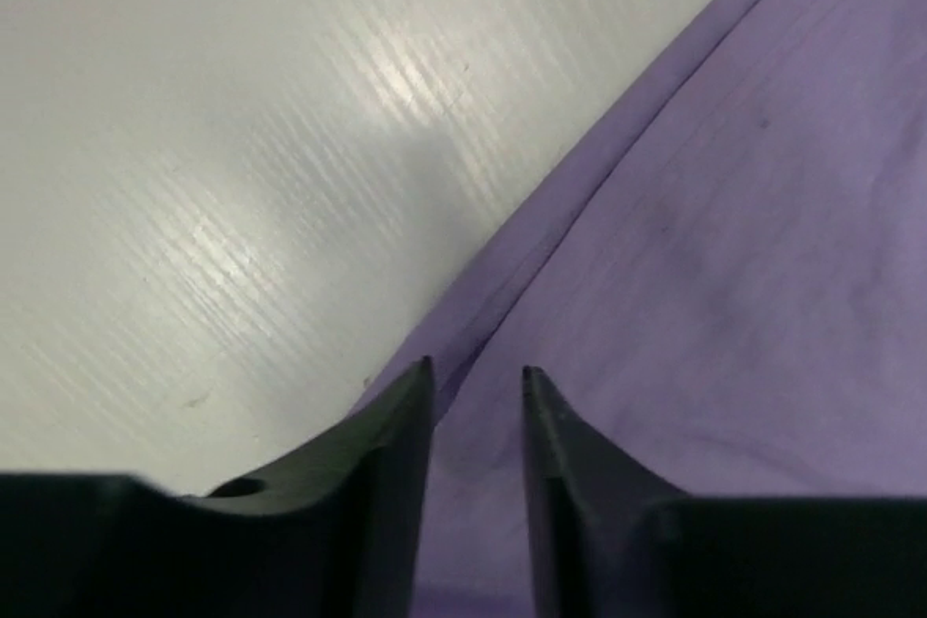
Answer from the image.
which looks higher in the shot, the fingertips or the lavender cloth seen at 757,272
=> The lavender cloth seen at 757,272.
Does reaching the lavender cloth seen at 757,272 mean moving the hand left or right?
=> Right.
